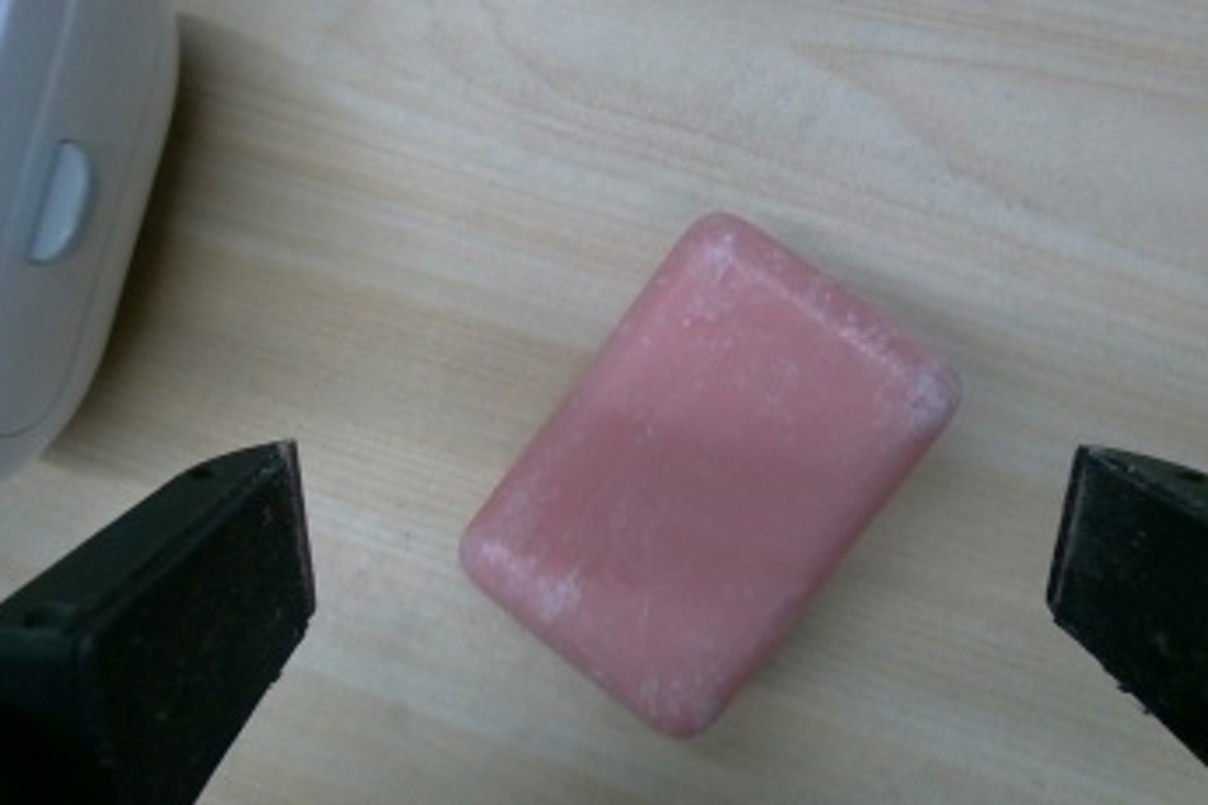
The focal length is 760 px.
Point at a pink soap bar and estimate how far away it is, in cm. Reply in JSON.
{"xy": [751, 418], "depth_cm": 11.9}
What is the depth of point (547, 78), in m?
0.16
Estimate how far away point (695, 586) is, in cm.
12.0
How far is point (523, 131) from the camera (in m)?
0.16
